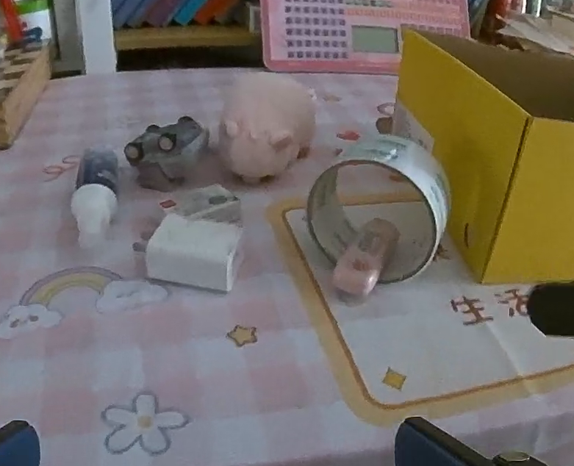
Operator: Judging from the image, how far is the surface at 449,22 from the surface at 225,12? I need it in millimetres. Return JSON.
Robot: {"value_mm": 331}
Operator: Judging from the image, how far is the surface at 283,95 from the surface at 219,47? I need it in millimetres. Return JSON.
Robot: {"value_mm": 372}
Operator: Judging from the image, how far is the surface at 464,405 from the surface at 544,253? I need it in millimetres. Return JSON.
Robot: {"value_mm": 134}
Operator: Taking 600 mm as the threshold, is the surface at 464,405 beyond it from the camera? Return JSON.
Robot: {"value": false}
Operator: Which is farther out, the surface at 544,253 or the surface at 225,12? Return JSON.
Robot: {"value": "surface at 225,12"}
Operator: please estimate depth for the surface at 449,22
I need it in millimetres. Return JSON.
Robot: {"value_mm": 759}
